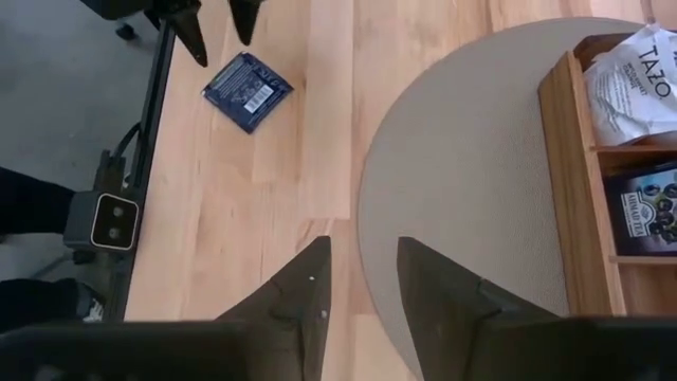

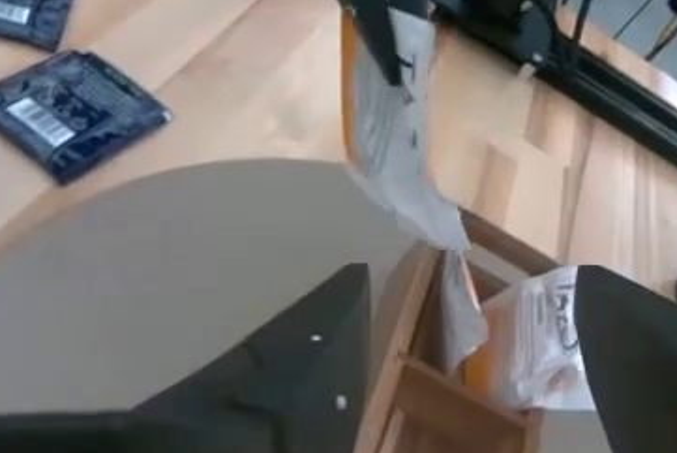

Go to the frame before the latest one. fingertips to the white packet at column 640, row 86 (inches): 9.9
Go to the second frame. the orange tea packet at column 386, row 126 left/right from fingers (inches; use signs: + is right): -0.8
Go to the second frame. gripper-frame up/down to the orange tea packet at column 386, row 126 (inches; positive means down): -0.5
